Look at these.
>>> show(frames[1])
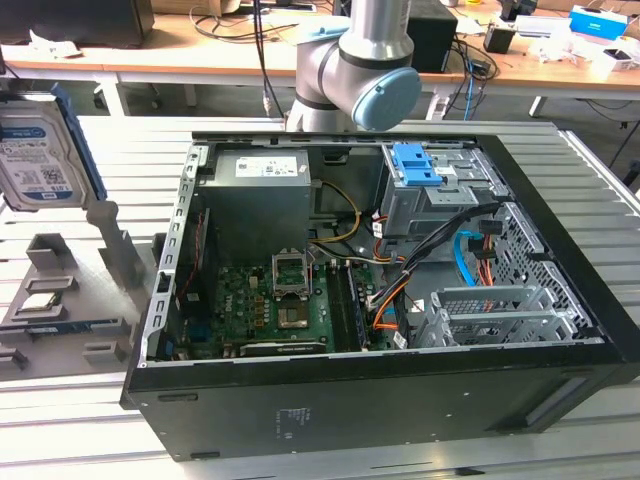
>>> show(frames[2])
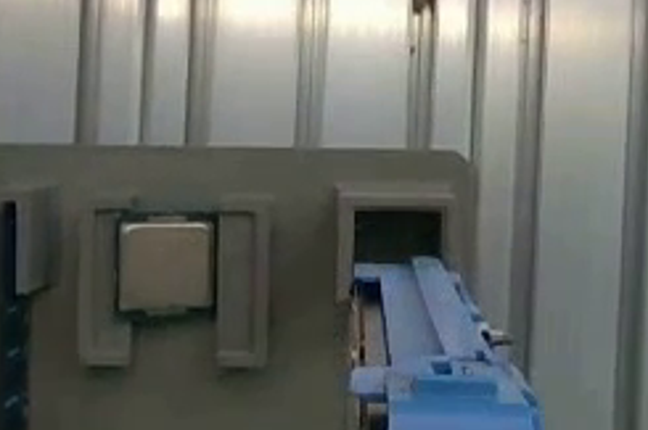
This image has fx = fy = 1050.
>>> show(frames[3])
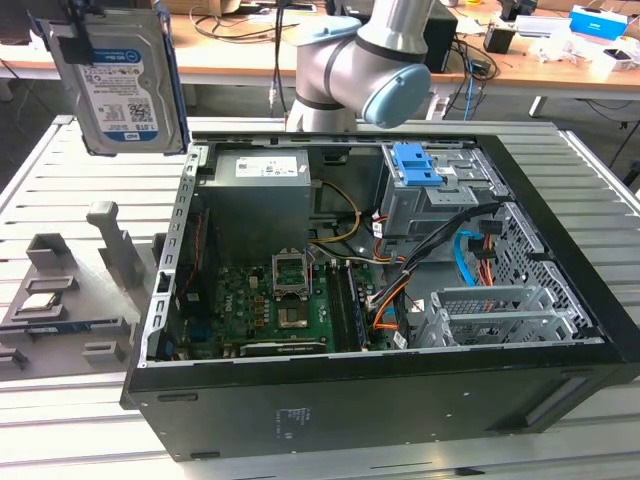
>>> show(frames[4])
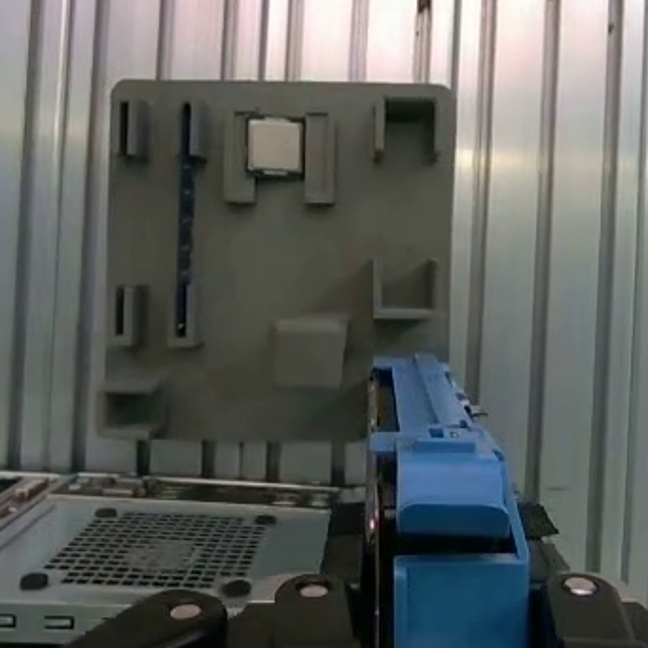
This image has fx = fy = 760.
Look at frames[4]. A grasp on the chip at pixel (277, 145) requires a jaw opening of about 1.3 in.
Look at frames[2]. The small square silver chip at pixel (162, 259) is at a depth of 14.2 in.
